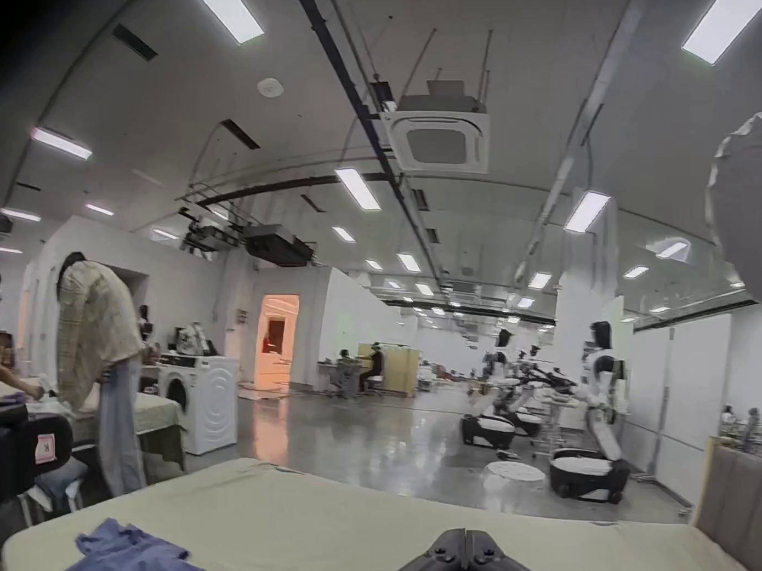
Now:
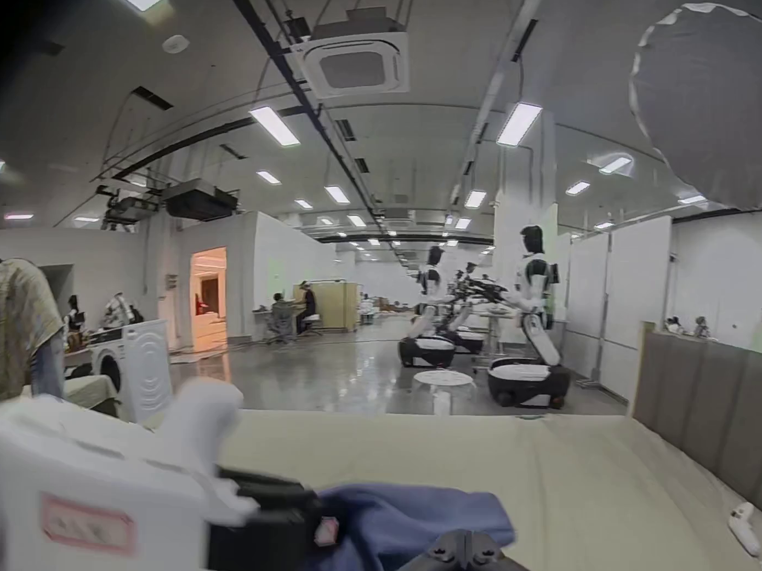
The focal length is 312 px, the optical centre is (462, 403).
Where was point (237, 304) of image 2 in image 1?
[303, 352]
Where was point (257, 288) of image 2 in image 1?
[324, 340]
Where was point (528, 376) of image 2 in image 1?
[590, 470]
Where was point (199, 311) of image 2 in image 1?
[264, 350]
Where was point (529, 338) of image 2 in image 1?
[592, 431]
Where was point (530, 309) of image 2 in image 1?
[597, 404]
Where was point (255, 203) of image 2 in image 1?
[329, 257]
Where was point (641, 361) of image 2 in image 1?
[708, 476]
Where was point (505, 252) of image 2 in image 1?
[567, 336]
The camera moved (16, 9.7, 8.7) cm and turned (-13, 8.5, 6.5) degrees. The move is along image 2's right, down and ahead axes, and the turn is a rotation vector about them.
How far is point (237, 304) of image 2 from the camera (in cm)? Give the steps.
Same point in image 1: (303, 352)
Lens distortion: too large to triangulate
Depth by eye ~ 580.3 cm
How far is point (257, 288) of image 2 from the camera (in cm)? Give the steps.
Same point in image 1: (324, 340)
Lens distortion: too large to triangulate
Depth by eye ~ 586.2 cm
